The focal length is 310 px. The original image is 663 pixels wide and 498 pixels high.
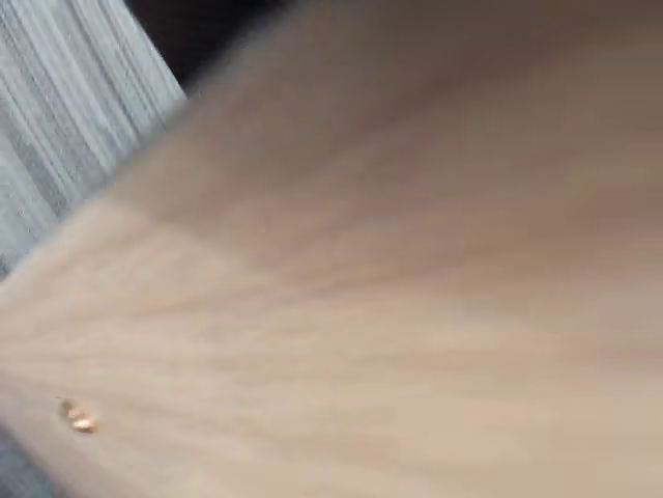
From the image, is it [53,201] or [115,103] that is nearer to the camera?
[53,201]

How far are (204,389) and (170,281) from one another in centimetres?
2.8

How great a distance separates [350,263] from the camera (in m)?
0.04

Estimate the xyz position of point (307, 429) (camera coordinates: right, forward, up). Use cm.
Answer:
(-0.7, 6.1, -3.3)

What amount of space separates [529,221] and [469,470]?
0.04 meters

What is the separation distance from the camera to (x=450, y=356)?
0.04m

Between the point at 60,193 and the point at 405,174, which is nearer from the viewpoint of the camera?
the point at 405,174

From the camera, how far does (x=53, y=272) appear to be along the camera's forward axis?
0.297 ft

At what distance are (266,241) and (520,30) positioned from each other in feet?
0.11

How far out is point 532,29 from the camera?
0.02 m

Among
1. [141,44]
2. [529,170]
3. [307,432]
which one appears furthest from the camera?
[141,44]

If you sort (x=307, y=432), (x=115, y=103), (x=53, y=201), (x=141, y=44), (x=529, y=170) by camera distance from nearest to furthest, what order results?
(x=529, y=170)
(x=307, y=432)
(x=53, y=201)
(x=115, y=103)
(x=141, y=44)

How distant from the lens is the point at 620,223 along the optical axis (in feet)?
0.08

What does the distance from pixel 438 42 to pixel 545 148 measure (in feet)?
0.04

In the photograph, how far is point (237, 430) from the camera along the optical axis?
0.251ft

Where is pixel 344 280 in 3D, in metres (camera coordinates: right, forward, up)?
(0.000, 0.039, -0.003)

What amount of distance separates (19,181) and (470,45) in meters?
0.75

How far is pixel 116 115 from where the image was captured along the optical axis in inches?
26.38

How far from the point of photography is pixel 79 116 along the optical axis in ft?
2.01

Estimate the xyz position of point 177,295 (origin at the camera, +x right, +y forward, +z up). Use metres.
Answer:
(-0.032, 0.061, -0.007)

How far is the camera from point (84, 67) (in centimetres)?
63.5
